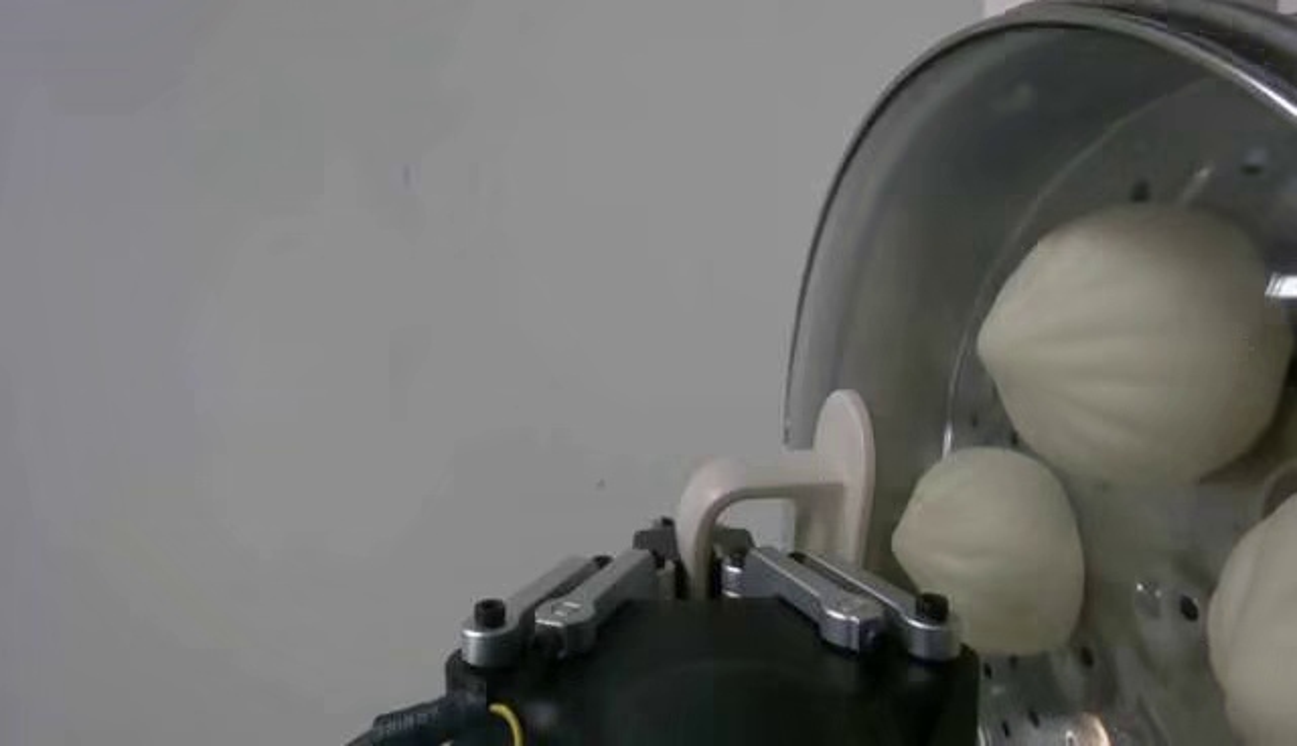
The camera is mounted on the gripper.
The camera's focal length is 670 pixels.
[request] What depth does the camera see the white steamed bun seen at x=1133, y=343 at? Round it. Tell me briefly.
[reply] Roughly 17 centimetres from the viewpoint.
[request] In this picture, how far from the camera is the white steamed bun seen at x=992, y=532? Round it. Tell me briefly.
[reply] Maybe 23 centimetres.
